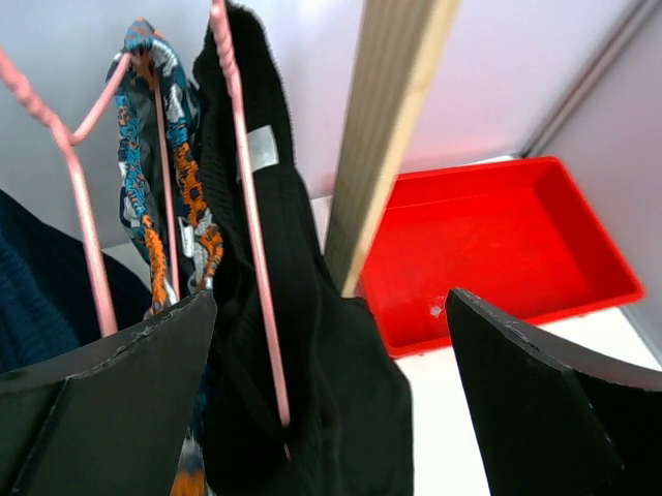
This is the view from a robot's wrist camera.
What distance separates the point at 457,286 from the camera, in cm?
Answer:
67.2
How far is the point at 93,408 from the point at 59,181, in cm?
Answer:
53.8
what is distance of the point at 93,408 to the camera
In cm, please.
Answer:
7.5
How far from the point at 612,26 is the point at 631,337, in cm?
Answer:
49.9
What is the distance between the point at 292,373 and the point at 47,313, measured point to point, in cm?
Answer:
13.3
